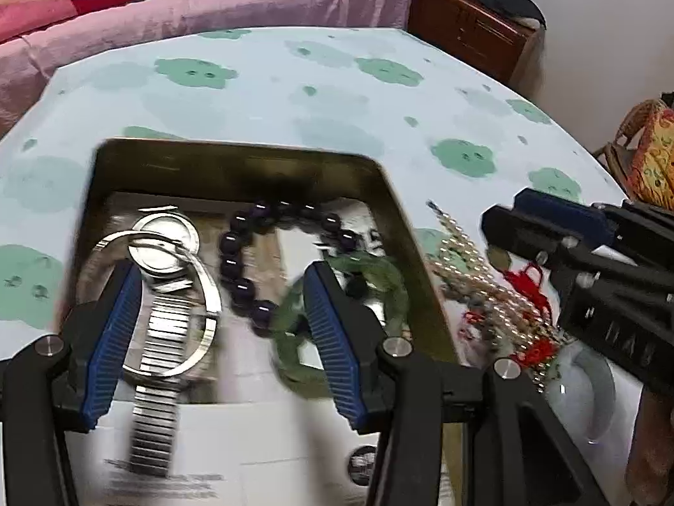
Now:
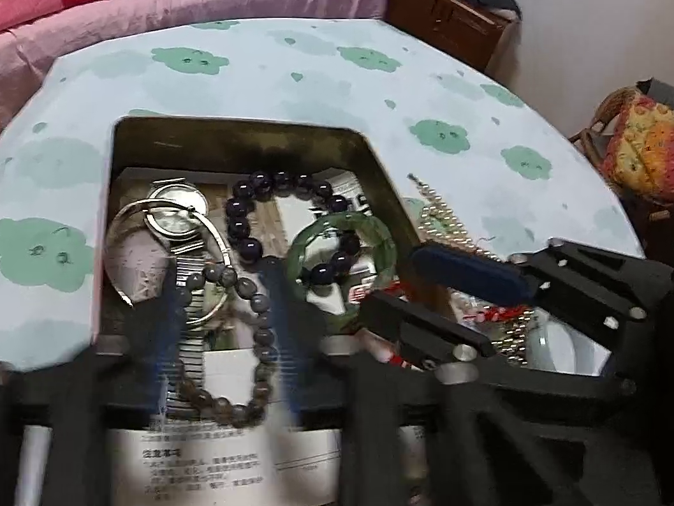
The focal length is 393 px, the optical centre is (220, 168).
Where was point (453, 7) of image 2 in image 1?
[476, 16]
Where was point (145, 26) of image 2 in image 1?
[160, 34]
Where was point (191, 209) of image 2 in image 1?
[178, 243]
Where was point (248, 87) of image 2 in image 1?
[256, 103]
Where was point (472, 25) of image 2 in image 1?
[497, 35]
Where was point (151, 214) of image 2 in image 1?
[135, 247]
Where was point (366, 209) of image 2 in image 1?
[378, 247]
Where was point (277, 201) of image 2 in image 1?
[279, 235]
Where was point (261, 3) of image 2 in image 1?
[281, 10]
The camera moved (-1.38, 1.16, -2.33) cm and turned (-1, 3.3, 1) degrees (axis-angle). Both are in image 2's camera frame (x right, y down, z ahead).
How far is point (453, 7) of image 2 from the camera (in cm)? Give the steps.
Same point in image 1: (476, 16)
Lens distortion: too large to triangulate
Estimated depth: about 127.7 cm
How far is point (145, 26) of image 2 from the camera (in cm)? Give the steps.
Same point in image 1: (160, 34)
Lens distortion: too large to triangulate
Estimated depth: about 82.3 cm
